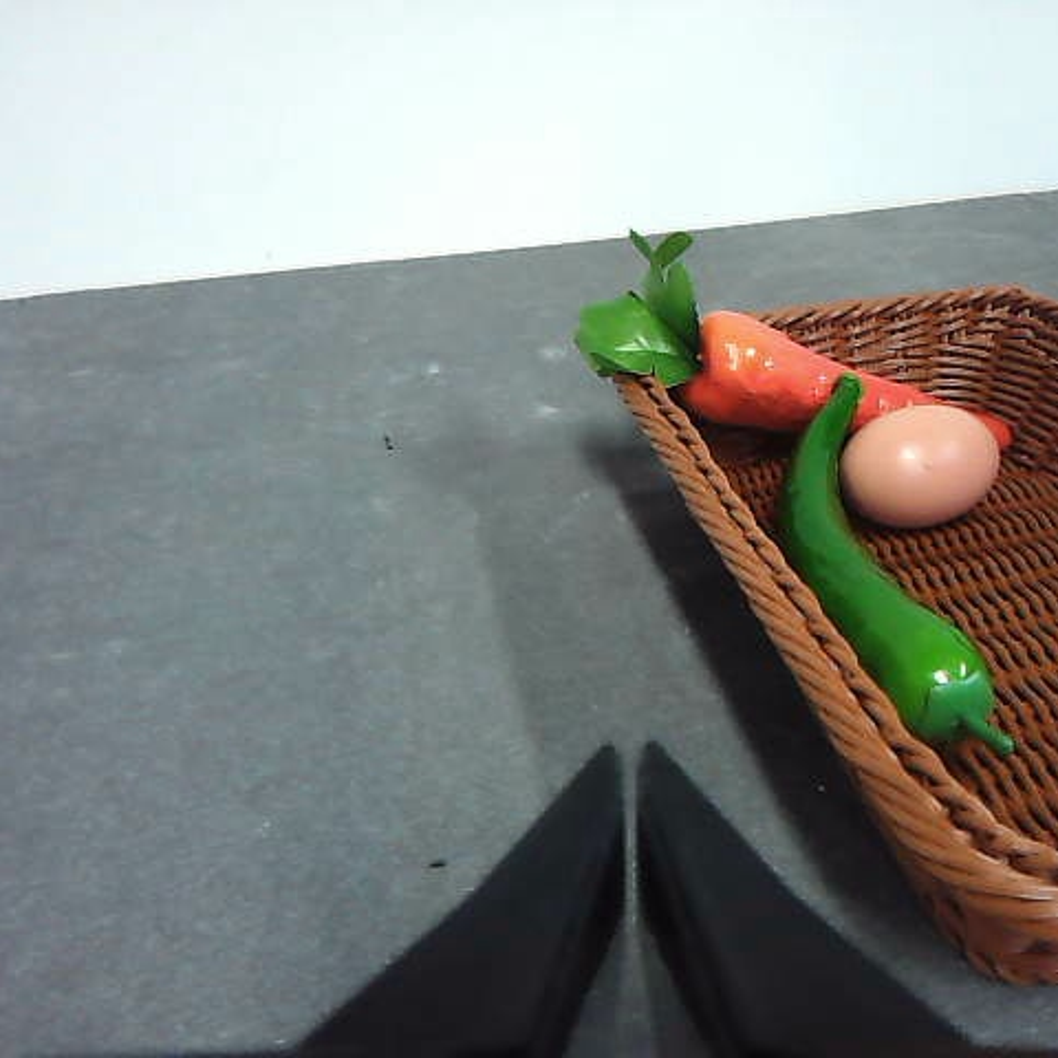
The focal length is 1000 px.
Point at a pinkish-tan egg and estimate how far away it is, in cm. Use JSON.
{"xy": [915, 468], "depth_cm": 35.2}
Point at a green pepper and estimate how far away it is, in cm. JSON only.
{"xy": [931, 671], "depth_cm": 25.6}
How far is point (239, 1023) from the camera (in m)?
0.234
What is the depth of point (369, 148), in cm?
67.7
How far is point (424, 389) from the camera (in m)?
0.534
